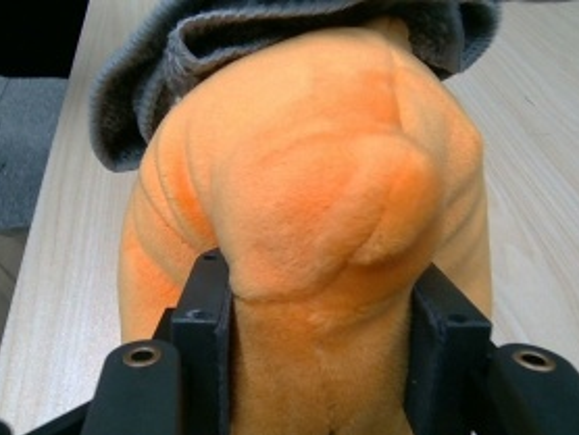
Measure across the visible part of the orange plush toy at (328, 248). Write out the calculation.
Physical span ≈ 8.5 cm
Edge pixels: (121, 248), (486, 248)
Span in the image = 486 - 121 = 365 px
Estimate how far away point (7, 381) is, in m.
0.177
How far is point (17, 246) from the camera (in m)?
0.333
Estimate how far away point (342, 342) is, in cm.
7.7
